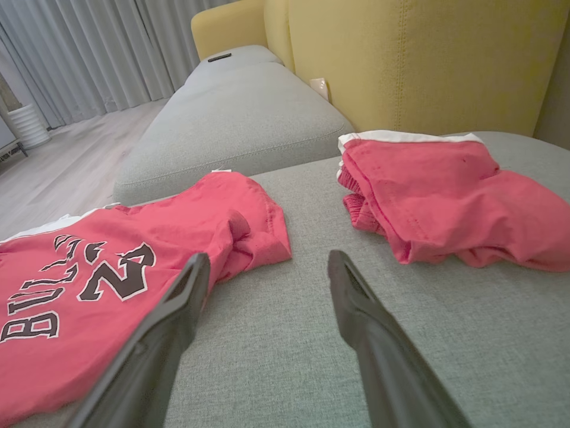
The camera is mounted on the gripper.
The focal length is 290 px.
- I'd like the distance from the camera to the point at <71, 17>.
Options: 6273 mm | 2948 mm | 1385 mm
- 2948 mm
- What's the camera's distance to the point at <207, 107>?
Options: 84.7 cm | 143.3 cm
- 84.7 cm
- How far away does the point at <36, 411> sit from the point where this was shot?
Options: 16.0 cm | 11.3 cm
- 16.0 cm
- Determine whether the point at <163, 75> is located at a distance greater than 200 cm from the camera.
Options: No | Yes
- Yes
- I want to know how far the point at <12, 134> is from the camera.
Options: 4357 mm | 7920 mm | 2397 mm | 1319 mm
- 2397 mm
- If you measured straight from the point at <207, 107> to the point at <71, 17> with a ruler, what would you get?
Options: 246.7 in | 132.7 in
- 132.7 in
